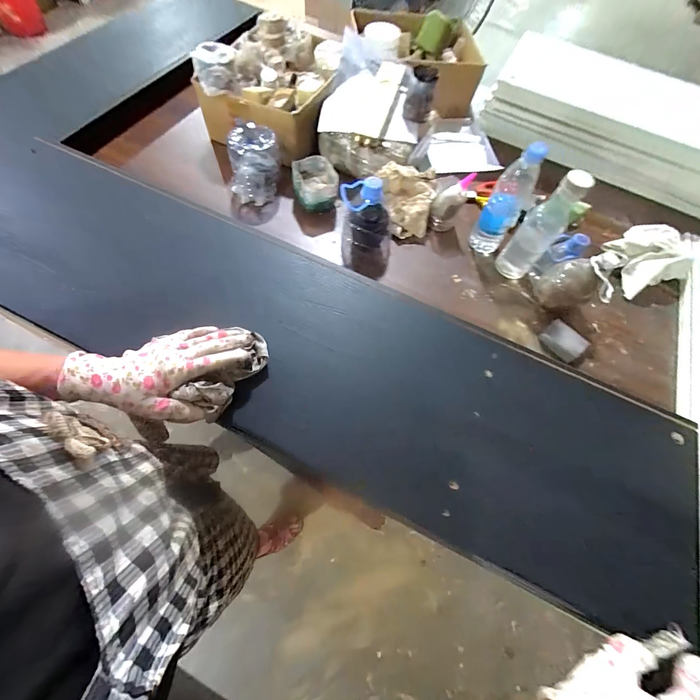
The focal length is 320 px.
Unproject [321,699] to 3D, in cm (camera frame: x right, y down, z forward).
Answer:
(-8.7, 105.8, 95.6)

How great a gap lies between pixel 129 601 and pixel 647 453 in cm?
55.8

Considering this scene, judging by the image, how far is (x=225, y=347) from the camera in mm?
388

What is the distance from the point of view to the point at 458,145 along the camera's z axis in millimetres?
810

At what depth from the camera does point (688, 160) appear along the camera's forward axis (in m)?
0.66

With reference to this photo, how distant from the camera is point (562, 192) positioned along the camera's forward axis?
50.6cm

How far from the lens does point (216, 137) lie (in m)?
0.75

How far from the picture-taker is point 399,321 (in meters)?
0.46

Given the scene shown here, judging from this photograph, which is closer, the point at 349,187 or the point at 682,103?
the point at 349,187

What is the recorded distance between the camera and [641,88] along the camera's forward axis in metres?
0.72

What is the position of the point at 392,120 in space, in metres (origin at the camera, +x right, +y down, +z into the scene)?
(0.093, -0.497, 0.683)

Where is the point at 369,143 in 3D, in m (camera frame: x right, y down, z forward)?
(0.038, -0.402, 0.614)

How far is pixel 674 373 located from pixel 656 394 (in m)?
0.06

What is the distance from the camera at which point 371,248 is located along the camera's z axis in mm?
638

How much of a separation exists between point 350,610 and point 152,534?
1114 millimetres

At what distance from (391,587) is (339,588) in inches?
7.06

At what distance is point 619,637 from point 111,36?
152.4 centimetres

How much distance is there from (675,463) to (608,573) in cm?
16.4

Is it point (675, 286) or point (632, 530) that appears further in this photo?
point (675, 286)

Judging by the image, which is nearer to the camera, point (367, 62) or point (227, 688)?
point (367, 62)

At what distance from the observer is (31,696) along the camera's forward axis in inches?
5.88

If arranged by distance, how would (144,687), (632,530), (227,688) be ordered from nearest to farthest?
(144,687)
(632,530)
(227,688)

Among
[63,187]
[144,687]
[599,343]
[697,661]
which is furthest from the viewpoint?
[599,343]
